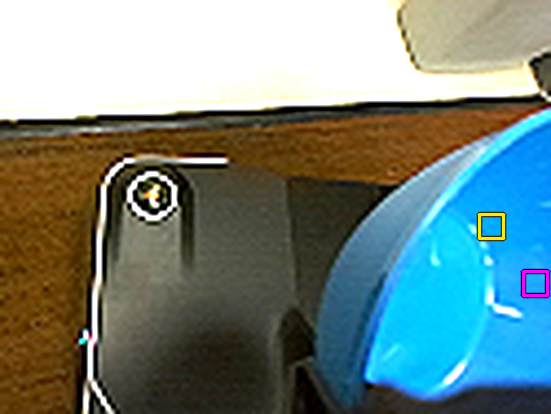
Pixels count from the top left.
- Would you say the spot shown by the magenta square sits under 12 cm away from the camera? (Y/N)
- N
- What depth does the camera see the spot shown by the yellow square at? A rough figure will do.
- 18 cm
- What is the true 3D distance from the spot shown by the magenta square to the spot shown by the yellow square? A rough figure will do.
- 3 cm
